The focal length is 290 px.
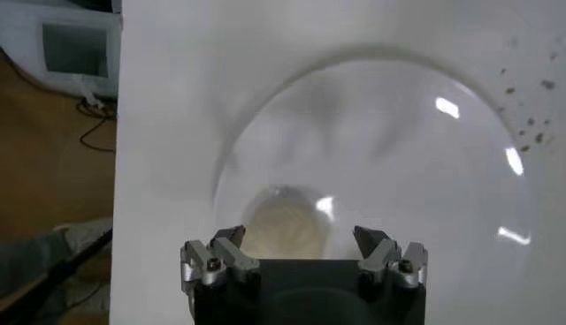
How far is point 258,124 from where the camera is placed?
0.279 meters

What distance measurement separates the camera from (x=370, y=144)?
0.979 ft

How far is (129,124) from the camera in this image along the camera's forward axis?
29.4cm

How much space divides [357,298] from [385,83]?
21.7 centimetres

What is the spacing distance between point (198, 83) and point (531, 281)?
0.423 meters

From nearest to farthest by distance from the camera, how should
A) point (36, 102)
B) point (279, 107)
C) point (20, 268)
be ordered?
point (279, 107) → point (20, 268) → point (36, 102)

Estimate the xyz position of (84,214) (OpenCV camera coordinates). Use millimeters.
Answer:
(-763, 191, 1085)

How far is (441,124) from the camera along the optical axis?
0.291 meters

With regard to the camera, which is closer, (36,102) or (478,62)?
(478,62)

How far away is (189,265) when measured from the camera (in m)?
0.158

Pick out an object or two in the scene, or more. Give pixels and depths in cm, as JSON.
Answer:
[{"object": "plate", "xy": [398, 150], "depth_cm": 30.0}]

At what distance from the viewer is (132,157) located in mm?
297

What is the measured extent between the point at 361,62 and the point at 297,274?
208 millimetres

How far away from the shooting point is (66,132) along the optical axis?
1.055m

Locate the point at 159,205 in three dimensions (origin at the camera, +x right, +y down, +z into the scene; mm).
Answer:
(-133, 44, 302)

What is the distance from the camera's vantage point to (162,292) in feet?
1.019

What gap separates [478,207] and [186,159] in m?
0.314

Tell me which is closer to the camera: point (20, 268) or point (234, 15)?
point (234, 15)
